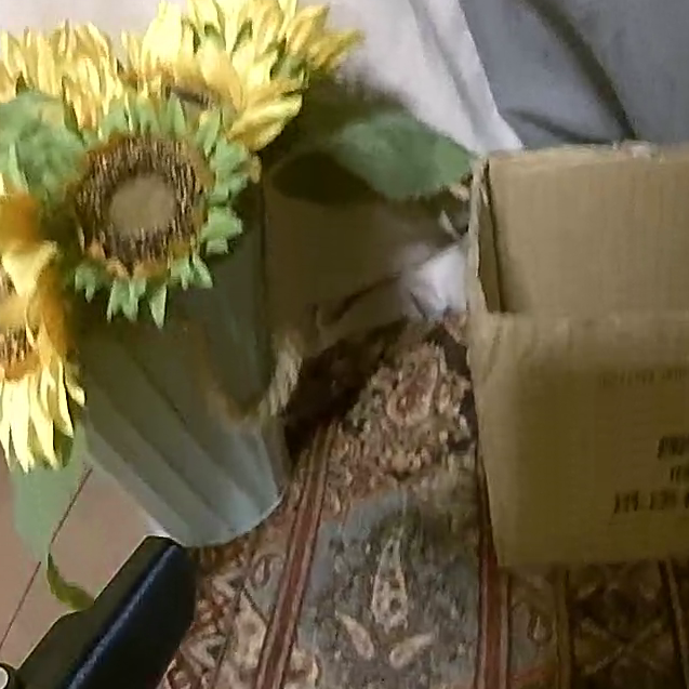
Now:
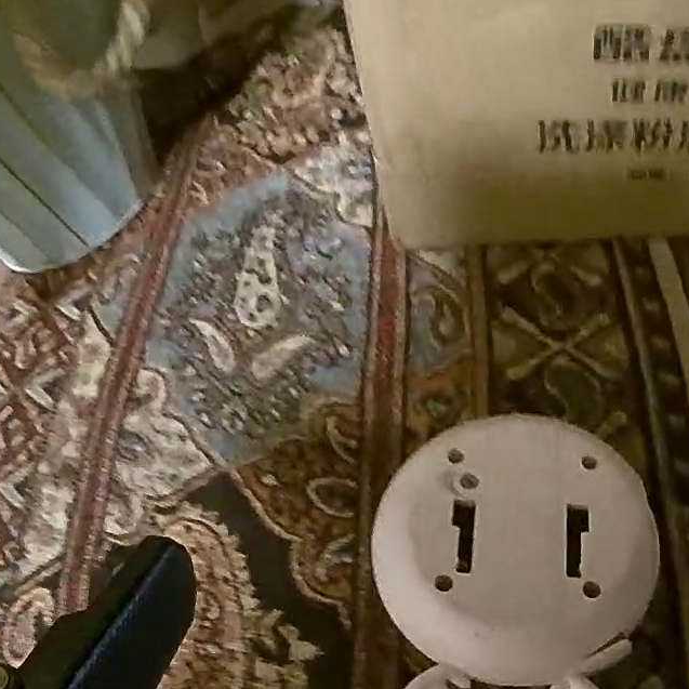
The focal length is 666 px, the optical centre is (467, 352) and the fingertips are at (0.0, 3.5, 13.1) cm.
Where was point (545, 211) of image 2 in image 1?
[617, 546]
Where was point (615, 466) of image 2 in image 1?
out of view
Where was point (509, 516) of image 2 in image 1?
out of view
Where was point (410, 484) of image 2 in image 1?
out of view
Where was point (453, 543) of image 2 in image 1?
out of view
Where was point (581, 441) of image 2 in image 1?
out of view
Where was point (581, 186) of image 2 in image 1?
[644, 531]
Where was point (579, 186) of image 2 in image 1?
[643, 531]
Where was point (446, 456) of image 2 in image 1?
out of view
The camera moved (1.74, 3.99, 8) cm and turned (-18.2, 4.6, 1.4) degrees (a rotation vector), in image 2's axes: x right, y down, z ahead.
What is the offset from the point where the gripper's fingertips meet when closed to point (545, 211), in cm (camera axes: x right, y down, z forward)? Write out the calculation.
In image 1: (617, 546)
Lens distortion: too large to triangulate
Depth by eye ≈ 22.3 cm
Right of the camera = (x - centre x) · depth / focal length = (545 - 467) · 22.3 / 666 = 2.6 cm
Down from the camera = (y - centre y) · depth / focal length = (211 - 352) · 22.3 / 666 = -4.7 cm
Offset = (right, down, depth) - fingertips = (2.6, -4.7, 22.3) - (0.0, 3.5, 13.1) = (2.6, -8.2, 9.2) cm
Between the fingers? no
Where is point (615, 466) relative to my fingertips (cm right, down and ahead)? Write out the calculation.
In image 1: out of view, so can't triangulate
Depth by eye ≈ 15.9 cm
Right of the camera = (x - centre x) · depth / focal length = (615 - 467) · 15.9 / 666 = 3.5 cm
Down from the camera = (y - centre y) · depth / focal length = (466 - 352) · 15.9 / 666 = 2.7 cm
Offset = (right, down, depth) - fingertips = (3.5, 2.7, 15.9) - (0.0, 3.5, 13.1) = (3.5, -0.8, 2.8) cm
Between the fingers? no
